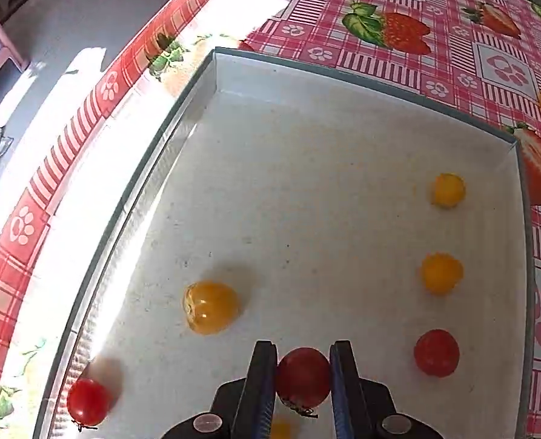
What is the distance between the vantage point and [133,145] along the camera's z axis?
21.3 cm

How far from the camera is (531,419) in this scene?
0.148 m

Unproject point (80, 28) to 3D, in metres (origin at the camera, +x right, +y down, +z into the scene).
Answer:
(-0.781, -0.789, 1.237)

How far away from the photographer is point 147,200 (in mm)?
194

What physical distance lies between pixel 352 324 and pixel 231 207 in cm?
8.9

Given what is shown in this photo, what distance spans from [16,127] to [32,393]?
115.3 cm

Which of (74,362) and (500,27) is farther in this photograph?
(500,27)

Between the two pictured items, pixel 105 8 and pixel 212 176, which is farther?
pixel 105 8

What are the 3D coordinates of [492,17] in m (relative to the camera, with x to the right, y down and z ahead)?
(0.256, -0.252, 0.344)

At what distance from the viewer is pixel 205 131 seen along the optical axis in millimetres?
229

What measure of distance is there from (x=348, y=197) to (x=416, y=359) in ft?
0.316

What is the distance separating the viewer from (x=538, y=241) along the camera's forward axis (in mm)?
202

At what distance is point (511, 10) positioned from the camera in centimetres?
36.8

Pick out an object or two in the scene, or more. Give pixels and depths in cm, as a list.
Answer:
- white tray (523, 231): 17.1 cm

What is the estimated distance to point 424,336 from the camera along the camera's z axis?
0.158 metres

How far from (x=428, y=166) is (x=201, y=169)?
5.53 inches

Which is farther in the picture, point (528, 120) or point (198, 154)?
point (528, 120)

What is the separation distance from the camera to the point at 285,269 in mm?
186
